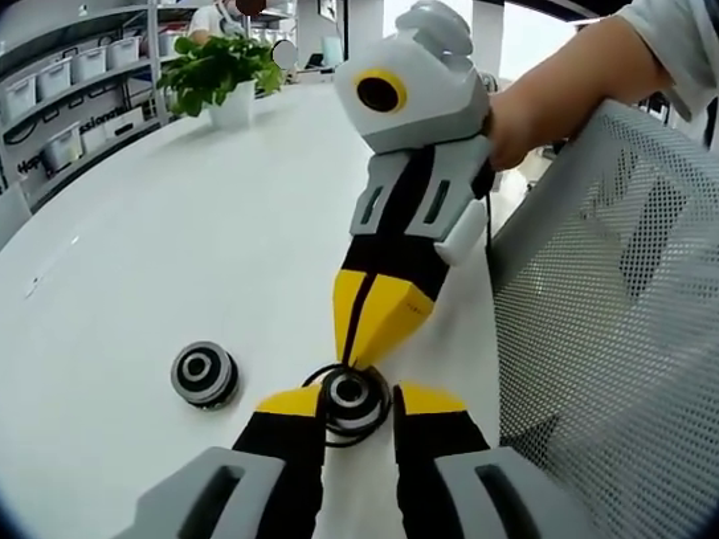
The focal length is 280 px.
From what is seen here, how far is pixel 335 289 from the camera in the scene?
0.487 feet

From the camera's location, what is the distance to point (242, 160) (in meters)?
0.43

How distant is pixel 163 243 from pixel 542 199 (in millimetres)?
391

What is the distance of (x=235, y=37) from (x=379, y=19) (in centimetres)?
505.7

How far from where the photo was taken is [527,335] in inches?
7.49

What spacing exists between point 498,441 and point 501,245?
0.19m

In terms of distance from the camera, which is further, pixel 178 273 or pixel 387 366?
pixel 178 273

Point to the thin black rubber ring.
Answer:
(335, 440)

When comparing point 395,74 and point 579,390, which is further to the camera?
point 579,390

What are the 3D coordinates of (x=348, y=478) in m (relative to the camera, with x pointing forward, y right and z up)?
(0.116, -0.007, -0.108)

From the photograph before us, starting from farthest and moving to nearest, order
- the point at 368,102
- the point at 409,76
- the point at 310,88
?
the point at 310,88
the point at 368,102
the point at 409,76

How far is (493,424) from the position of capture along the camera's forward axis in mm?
134

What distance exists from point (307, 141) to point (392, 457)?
0.53 meters

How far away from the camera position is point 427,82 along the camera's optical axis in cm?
10.8

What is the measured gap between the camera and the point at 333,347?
177 mm

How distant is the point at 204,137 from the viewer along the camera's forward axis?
61.4cm

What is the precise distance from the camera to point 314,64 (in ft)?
5.28

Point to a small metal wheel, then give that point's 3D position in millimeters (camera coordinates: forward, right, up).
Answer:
(352, 395), at (134, -4, -65)

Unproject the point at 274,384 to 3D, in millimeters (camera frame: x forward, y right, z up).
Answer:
(156, -52, -70)
